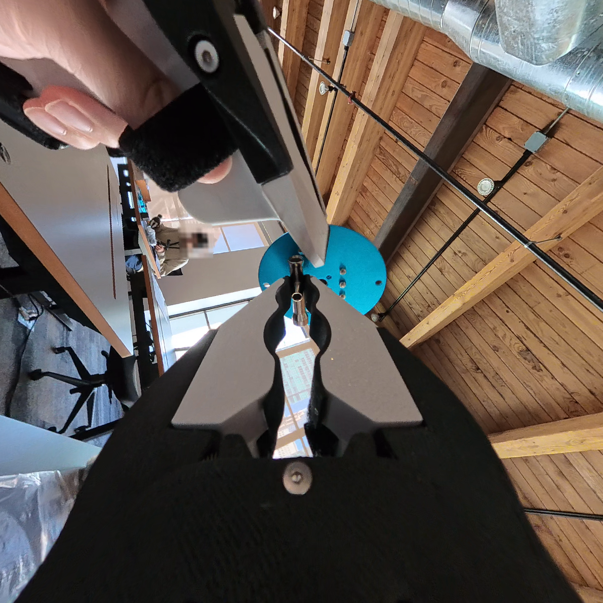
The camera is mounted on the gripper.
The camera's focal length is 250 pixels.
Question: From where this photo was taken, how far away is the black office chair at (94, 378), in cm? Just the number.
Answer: 183.3

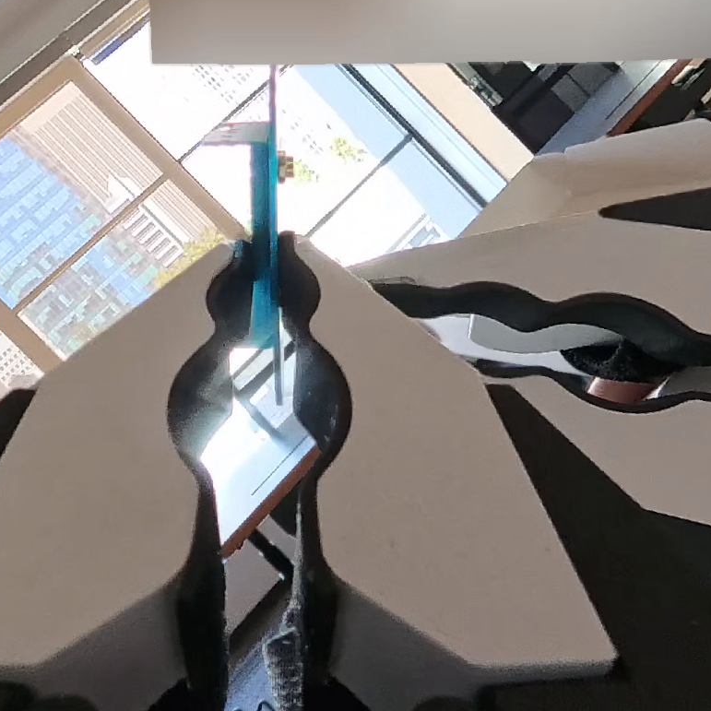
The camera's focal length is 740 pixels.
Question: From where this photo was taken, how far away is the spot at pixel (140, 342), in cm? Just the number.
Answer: 10.1

